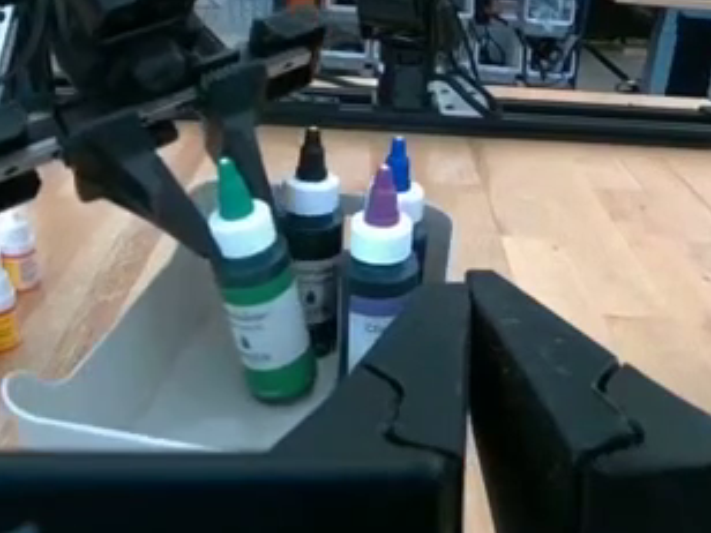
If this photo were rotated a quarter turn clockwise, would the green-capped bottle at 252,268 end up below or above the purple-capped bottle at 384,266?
Above.
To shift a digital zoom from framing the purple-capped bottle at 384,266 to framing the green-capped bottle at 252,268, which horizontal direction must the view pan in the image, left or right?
Left.
